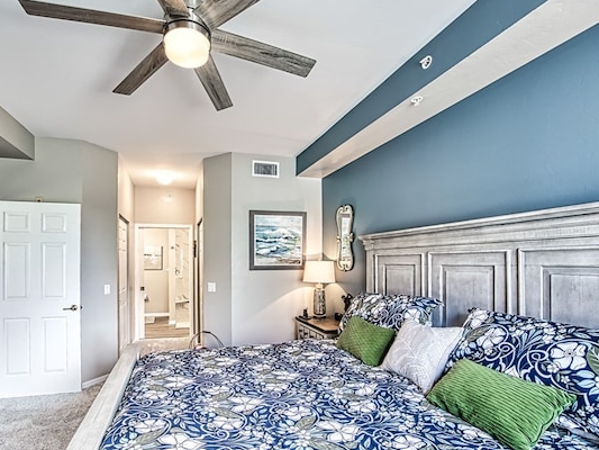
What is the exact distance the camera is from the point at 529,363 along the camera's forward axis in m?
1.61

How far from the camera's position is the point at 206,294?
15.7 feet

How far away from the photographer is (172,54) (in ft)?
5.83

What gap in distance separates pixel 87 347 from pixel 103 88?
2.92m

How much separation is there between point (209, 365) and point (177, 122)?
2318 millimetres

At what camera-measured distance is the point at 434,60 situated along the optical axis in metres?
2.31

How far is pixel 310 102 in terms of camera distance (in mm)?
3253

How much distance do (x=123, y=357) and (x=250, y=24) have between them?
2.30 m

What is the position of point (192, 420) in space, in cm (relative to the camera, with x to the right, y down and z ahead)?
(-45, 82, 157)

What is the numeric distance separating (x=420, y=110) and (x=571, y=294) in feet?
5.08

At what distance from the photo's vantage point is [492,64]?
216 cm

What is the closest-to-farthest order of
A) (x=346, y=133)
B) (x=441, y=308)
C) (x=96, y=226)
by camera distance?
1. (x=441, y=308)
2. (x=346, y=133)
3. (x=96, y=226)

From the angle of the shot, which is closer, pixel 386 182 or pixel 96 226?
pixel 386 182

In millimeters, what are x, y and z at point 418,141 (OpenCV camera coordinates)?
(970, -685, 3167)

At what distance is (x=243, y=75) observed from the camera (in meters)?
2.74

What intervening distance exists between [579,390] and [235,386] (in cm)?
151

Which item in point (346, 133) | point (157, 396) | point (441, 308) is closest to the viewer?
point (157, 396)

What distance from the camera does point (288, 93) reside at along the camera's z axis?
120 inches

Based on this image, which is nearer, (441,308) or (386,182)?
(441,308)

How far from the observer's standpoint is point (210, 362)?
8.19 ft

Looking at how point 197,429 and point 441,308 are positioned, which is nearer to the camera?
point 197,429

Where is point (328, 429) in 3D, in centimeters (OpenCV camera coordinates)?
(12, 82, 152)

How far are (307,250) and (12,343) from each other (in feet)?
11.2
